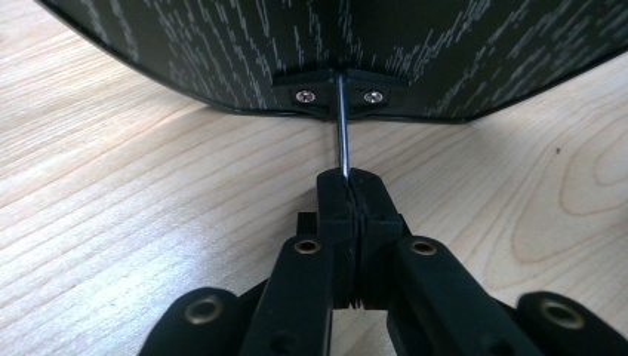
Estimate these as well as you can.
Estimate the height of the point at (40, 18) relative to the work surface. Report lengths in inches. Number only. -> 0.0
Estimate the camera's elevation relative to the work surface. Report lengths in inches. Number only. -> 4.0
